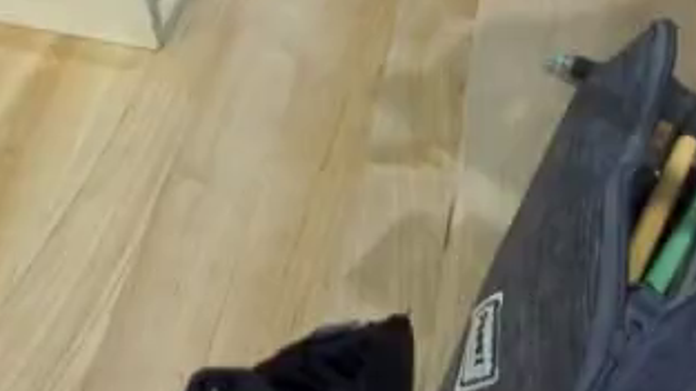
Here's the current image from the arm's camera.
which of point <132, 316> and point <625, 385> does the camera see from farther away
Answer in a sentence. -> Point <132, 316> is the farther one.
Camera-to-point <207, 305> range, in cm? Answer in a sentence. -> The depth is 35.4 cm.
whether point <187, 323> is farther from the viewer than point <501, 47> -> no
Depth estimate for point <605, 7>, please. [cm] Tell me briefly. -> Looks like 48.5 cm.
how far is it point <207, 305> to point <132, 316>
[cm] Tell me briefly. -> Around 3.2 cm, point to point.
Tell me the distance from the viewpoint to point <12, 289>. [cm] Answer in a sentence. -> It's about 35.9 cm away.
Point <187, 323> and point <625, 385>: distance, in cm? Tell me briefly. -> 18.7 cm or so.
